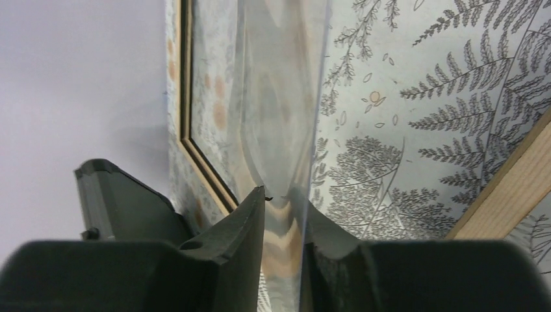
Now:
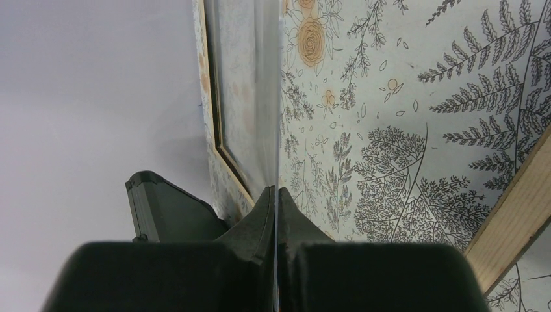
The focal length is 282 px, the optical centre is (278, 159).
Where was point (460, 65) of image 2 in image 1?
[440, 87]
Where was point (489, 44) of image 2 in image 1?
[469, 71]
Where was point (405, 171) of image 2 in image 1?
[378, 180]
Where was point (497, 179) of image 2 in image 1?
[463, 194]
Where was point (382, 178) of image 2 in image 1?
[355, 185]
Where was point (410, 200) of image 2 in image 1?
[381, 208]
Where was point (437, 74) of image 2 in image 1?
[419, 92]
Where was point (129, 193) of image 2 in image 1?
[79, 182]
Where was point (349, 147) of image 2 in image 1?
[325, 153]
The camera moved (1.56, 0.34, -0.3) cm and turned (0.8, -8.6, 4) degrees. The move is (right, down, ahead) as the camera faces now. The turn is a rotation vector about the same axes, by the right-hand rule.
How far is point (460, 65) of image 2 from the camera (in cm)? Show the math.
In image 1: (440, 87)
Lens distortion: small
Without the rotation = (440, 87) rotated by (-0.8, 8.6, -4) degrees = (495, 70)
Shift in x = 495 - 460 = 35 px
Pixels from centre = 495 - 278 = 217 px
Depth = (focal length * move right - pixels from centre * move ahead) / shift = (282 * 1.56 - 217 * (-0.3)) / 35 = (439.92 - (-65.1)) / 35 = 505.02 / 35 = 14.4 cm
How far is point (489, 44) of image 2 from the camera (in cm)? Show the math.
In image 1: (469, 71)
Lens distortion: small
Without the rotation = (469, 71) rotated by (-0.8, 8.6, -4) degrees = (529, 48)
Shift in x = 529 - 489 = 40 px
Pixels from centre = 529 - 278 = 251 px
Depth = (focal length * move right - pixels from centre * move ahead) / shift = (282 * 1.56 - 251 * (-0.3)) / 40 = (439.92 - (-75.3)) / 40 = 515.22 / 40 = 12.9 cm
